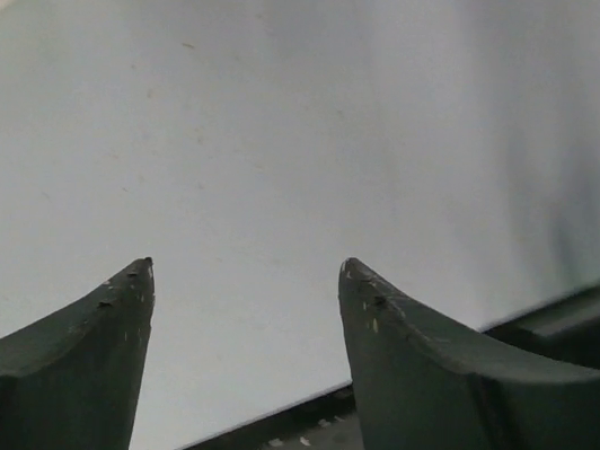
<question>Give the depth of the surface at x=373, y=1 relative to the camera. Use inches. Answer in a sentence.</question>
<answer>From the viewpoint of this photo, the surface at x=373, y=1 is 13.1 inches away.</answer>
<question>Give the depth of the surface at x=592, y=125 relative to the camera. Use inches. Answer in a sentence.</question>
<answer>From the viewpoint of this photo, the surface at x=592, y=125 is 16.8 inches away.</answer>
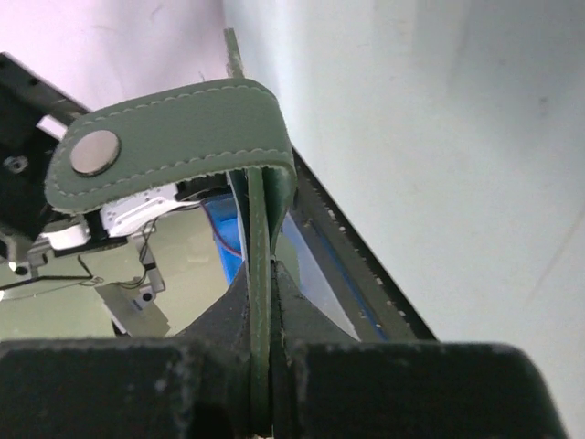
<question>Give the depth of the surface at x=537, y=380 relative to the camera. Use inches. Answer in a sentence.</question>
<answer>From the viewpoint of this photo, the surface at x=537, y=380 is 1.3 inches away.</answer>
<question>Give the depth of the surface at x=494, y=164 relative to the camera. Use inches. Answer in a sentence.</question>
<answer>From the viewpoint of this photo, the surface at x=494, y=164 is 7.4 inches away.</answer>
